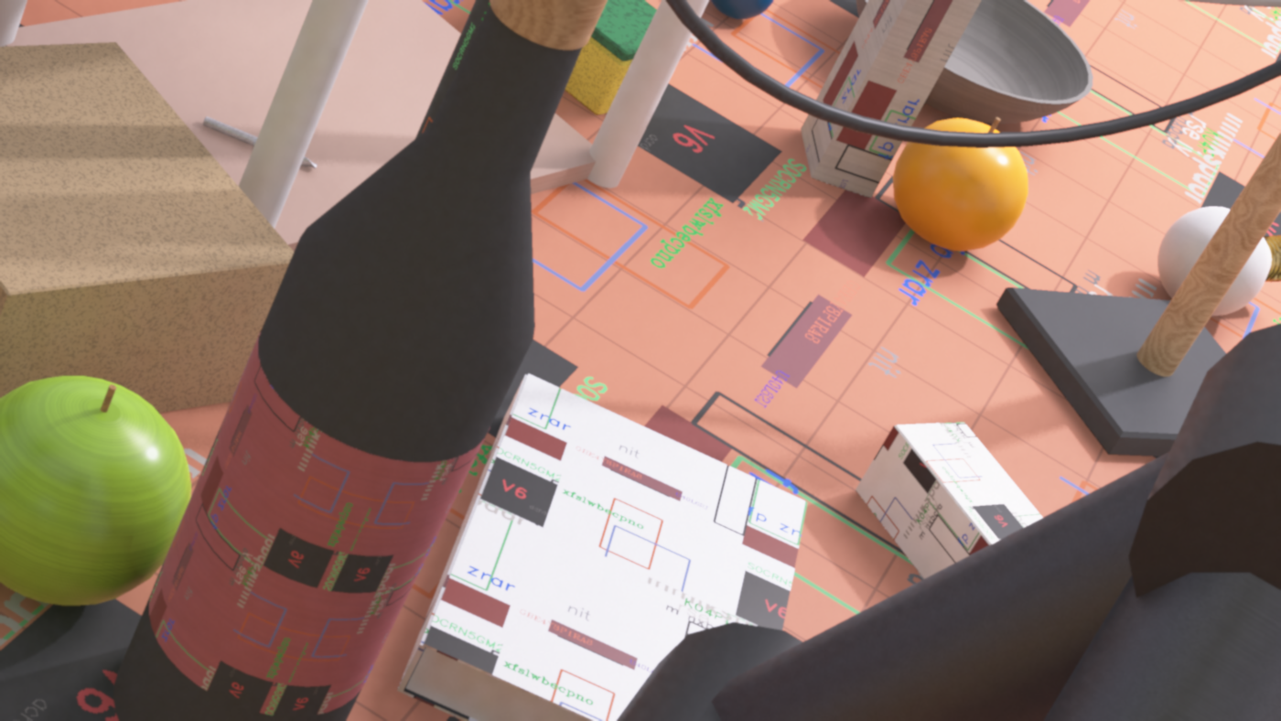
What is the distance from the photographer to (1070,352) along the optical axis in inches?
51.49

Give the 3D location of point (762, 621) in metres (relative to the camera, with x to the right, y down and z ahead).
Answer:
(0.047, 0.100, 1.015)

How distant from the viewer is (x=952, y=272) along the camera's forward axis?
53.44 inches

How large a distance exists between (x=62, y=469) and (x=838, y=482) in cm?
40.8

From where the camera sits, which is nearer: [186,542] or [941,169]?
[186,542]

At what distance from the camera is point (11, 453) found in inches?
33.83

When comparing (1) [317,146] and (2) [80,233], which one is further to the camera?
(1) [317,146]

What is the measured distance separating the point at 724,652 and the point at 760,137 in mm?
605

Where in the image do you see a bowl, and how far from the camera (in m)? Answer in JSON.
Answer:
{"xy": [1011, 64], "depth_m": 1.563}

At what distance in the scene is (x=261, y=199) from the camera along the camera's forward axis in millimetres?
1059

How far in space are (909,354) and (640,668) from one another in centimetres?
35.5

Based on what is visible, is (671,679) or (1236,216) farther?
(1236,216)

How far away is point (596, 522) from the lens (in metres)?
1.021

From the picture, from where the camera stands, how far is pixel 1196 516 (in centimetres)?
67.1

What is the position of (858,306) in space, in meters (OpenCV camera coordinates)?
(0.106, -0.026, 1.290)

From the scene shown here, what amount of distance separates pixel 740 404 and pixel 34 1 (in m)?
0.368

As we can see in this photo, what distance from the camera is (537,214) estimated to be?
1233 millimetres

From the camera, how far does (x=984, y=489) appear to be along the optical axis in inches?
44.33
